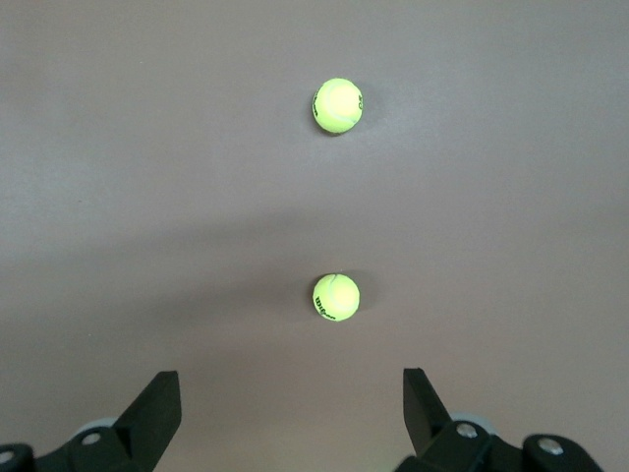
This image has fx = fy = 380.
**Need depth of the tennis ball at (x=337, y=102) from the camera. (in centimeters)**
48.1 cm

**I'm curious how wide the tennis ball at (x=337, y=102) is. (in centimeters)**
6.7 cm

